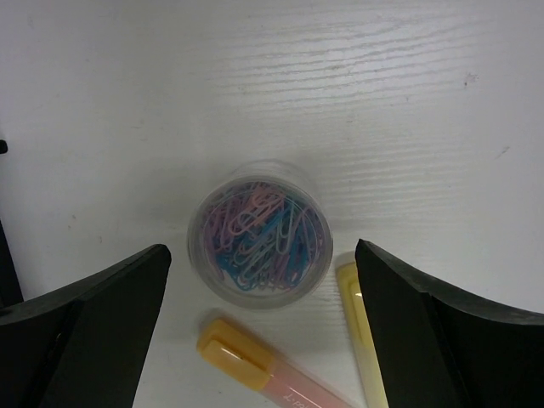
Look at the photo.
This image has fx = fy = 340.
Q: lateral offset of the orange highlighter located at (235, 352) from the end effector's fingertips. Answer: left 0.017 m
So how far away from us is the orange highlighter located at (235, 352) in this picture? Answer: 0.189 m
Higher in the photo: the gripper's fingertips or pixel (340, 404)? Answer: the gripper's fingertips
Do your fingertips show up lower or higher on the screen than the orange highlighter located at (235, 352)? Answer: higher
